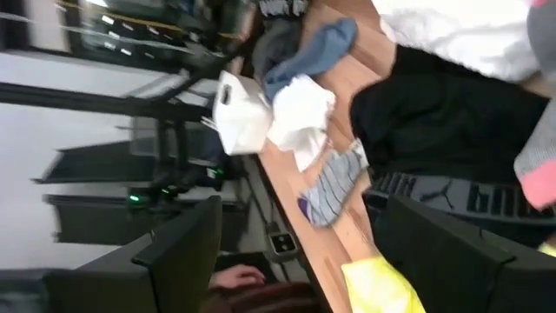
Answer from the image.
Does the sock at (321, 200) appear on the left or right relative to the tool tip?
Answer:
Right
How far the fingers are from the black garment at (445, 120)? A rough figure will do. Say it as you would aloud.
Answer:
Two hundred twelve millimetres
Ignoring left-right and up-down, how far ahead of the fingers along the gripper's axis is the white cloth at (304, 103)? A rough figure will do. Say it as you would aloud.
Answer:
Three hundred twenty-nine millimetres
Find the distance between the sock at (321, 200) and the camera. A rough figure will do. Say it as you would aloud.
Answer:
Four hundred forty-six millimetres
